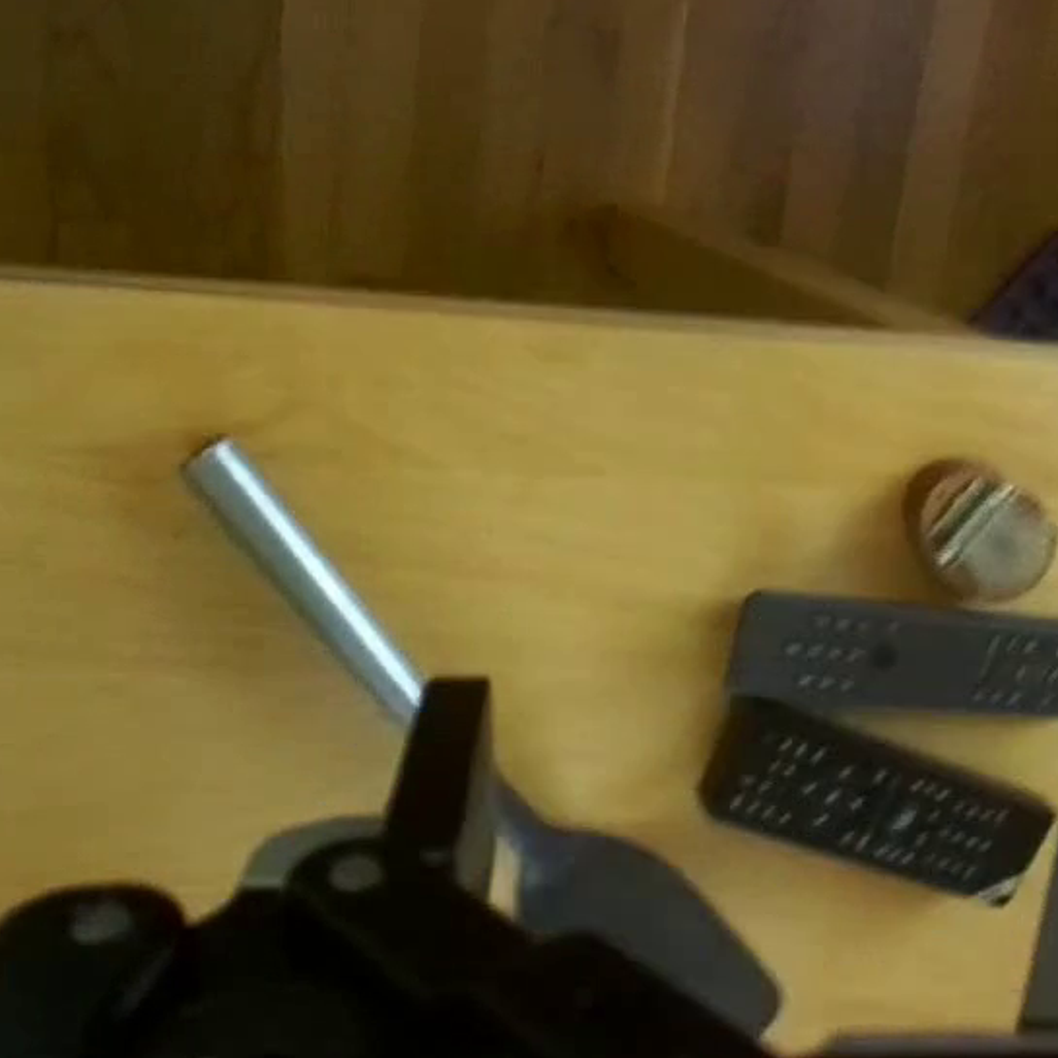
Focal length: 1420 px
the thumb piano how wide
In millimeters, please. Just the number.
65
